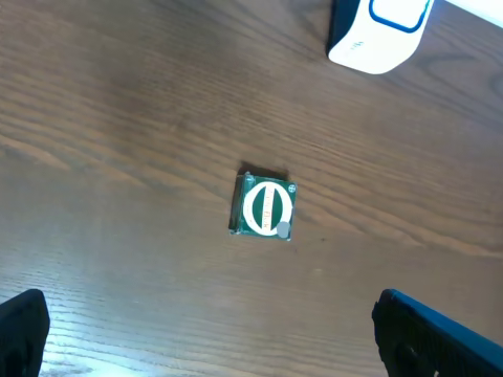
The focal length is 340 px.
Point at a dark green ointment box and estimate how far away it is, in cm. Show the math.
Position in the image: (264, 195)
Edges: (232, 202), (294, 209)
Span in pixels = √((294 - 232)² + (209 - 202)²) = 62 px
Actual span ≈ 6.7 cm
Distance = focal length × actual span / span in pixels = 340 × 6.7 / 62 = 36.7 cm
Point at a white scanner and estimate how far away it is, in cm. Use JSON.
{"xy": [376, 25], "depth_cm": 36.1}
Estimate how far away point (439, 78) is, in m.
0.469
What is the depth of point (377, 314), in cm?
9.1
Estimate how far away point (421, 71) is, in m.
0.461
